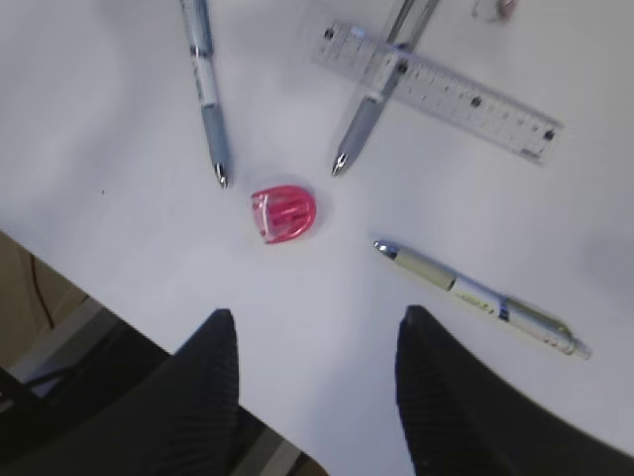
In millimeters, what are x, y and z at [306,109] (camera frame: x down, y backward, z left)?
(-72, -320, 8)

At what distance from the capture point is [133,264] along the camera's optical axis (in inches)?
13.49

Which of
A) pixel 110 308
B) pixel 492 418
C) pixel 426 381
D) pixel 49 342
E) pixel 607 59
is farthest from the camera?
pixel 49 342

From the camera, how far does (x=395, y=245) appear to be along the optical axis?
318mm

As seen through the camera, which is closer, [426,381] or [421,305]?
[426,381]

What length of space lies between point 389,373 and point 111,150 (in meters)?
0.244

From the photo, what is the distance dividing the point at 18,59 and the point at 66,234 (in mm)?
127

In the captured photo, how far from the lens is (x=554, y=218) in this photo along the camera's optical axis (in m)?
0.305

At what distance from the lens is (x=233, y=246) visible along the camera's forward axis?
33.3 cm

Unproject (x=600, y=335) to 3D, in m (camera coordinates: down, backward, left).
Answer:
(0.073, -0.307, -0.176)

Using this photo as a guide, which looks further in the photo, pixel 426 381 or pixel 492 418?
pixel 426 381

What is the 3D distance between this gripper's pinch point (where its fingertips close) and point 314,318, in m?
0.213

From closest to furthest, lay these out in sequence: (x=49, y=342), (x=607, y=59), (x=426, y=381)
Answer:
(x=426, y=381)
(x=607, y=59)
(x=49, y=342)

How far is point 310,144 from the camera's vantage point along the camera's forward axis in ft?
1.054

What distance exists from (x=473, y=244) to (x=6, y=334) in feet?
4.717

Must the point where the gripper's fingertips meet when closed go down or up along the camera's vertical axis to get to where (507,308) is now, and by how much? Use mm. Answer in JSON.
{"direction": "down", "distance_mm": 31}

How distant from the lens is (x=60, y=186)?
345 mm

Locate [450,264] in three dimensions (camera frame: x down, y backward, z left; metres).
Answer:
(0.029, -0.315, -0.085)

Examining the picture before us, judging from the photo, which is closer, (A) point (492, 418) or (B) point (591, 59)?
(A) point (492, 418)

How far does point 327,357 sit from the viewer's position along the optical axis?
0.331 m

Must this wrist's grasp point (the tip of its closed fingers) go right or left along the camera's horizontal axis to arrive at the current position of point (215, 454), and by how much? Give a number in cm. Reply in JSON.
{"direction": "left", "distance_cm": 1.9}

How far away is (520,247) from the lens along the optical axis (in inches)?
12.15

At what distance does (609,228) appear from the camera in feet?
0.988

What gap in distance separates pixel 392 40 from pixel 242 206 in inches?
5.69

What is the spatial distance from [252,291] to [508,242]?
17.1 cm

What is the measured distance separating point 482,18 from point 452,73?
1.47 inches

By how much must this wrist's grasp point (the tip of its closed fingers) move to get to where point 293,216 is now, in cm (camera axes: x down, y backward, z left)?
(-2.7, -18.8, 1.5)
